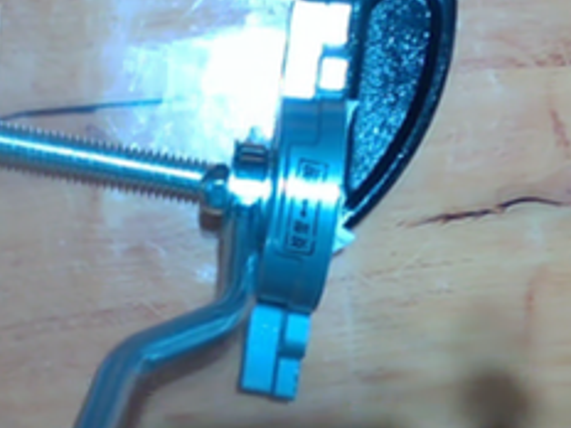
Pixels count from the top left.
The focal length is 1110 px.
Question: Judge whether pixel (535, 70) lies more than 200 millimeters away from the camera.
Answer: yes

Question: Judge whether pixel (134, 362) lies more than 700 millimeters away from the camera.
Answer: no

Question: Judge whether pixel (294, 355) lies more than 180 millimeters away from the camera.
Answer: yes

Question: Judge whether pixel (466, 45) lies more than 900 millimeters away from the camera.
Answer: no

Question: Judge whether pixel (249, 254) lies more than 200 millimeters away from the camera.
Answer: yes

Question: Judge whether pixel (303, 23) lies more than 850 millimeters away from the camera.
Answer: no

